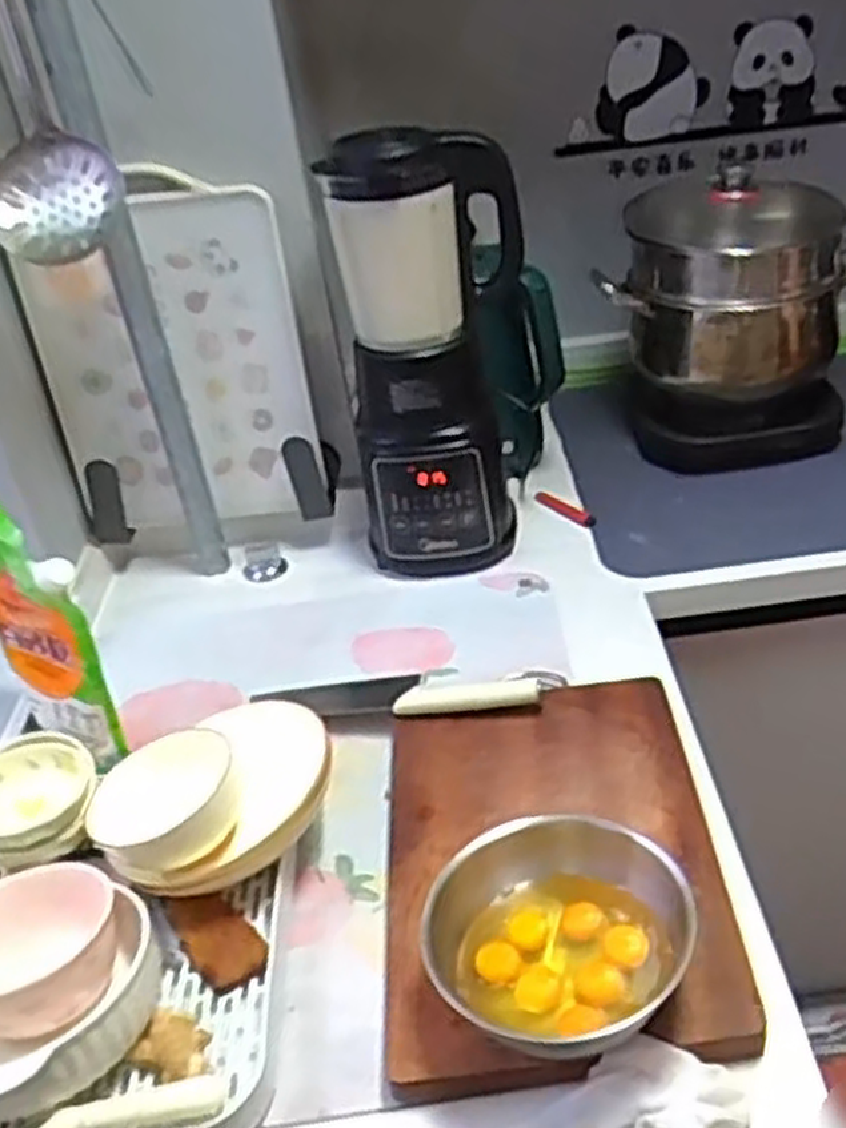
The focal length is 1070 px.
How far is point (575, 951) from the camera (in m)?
0.636
